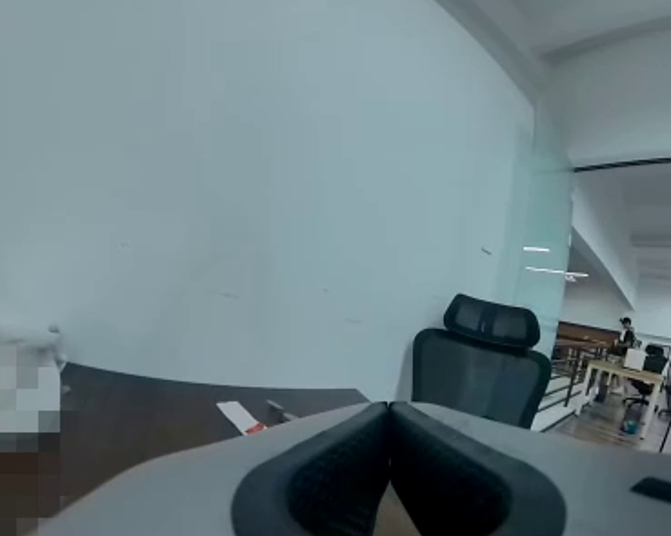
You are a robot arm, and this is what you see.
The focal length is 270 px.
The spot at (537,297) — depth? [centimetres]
The distance between the camera and the spot at (537,297) comes out to 138.0cm.

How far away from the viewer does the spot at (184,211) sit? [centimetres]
The depth of the spot at (184,211) is 69.1cm.

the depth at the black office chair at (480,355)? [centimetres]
The depth at the black office chair at (480,355) is 91.7cm.

